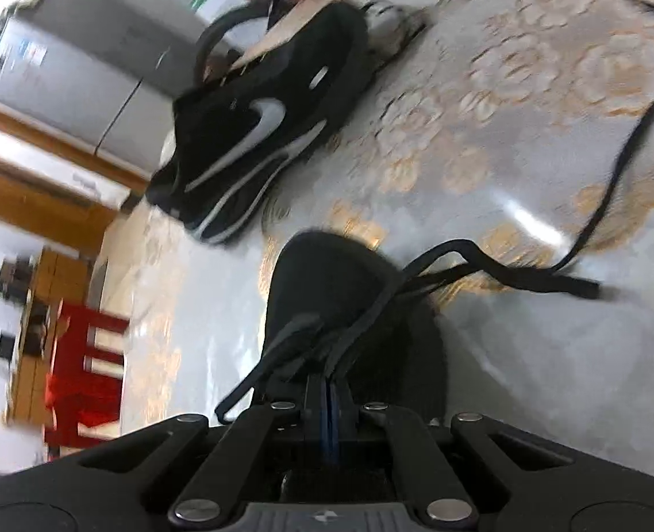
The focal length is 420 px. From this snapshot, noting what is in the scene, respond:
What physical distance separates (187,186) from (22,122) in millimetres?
2987

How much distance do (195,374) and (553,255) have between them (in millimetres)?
355

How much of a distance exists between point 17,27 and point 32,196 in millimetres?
2351

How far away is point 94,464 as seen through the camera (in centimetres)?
6.4

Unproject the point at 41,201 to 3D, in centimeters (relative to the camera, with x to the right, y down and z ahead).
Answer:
(-262.9, -62.0, 329.8)

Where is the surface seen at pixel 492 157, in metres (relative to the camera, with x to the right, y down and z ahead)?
(0.106, -0.070, 0.256)

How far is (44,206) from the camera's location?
3343 millimetres

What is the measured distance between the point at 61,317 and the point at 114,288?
95.95 inches

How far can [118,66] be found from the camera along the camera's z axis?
166.6 centimetres

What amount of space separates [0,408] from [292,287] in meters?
4.07

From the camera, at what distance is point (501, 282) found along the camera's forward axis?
0.22 meters

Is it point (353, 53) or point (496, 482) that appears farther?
point (353, 53)

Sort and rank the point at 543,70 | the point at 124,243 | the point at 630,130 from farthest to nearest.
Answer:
the point at 124,243, the point at 543,70, the point at 630,130

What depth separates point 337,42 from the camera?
34.4 cm

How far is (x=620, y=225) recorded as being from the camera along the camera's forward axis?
7.25 inches

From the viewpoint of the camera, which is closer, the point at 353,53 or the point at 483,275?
the point at 483,275

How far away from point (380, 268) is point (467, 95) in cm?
15.5

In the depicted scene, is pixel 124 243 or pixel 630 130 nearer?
pixel 630 130

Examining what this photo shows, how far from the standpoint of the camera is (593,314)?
0.18m

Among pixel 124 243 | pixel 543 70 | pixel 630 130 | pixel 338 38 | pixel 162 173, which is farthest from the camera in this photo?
pixel 124 243

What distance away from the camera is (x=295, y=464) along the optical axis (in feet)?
0.29

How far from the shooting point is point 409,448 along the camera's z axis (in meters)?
0.07

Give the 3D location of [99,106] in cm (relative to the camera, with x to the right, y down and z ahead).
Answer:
(-111.6, -79.5, 179.8)
